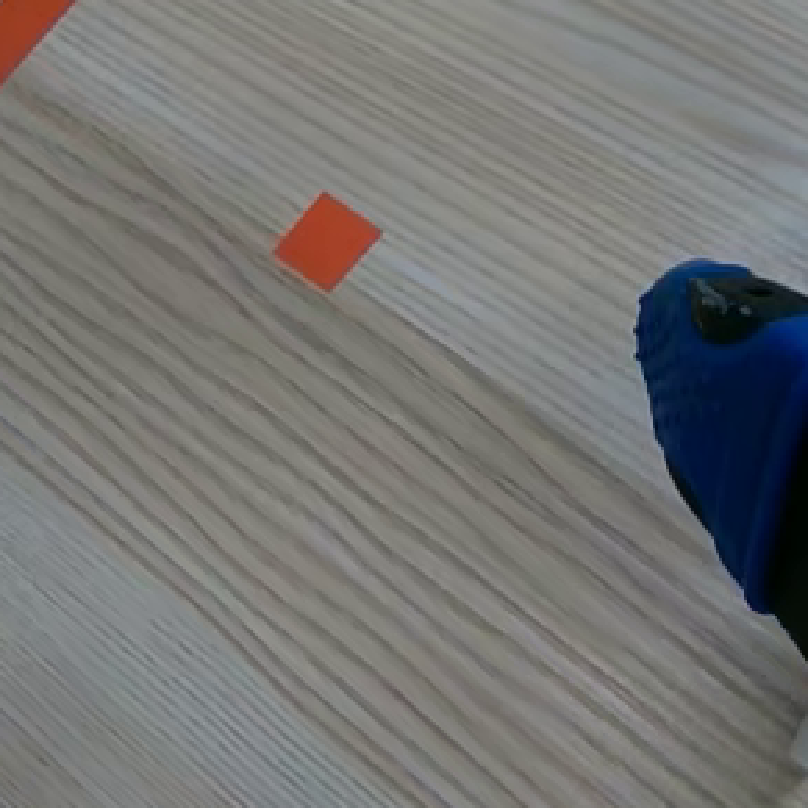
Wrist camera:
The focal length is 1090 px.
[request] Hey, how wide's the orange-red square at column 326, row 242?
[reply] 0.7 in
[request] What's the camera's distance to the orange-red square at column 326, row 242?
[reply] 10.4 in
